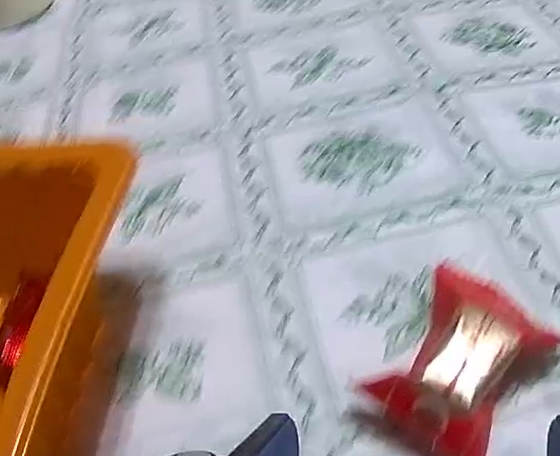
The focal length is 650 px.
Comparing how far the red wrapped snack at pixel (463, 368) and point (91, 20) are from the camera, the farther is point (91, 20).
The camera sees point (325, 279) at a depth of 24.7 cm.
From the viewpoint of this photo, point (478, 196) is 26.4 cm away.
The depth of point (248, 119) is 32.7 cm.
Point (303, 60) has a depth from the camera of 35.8 cm.
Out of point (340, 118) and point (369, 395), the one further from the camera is point (340, 118).
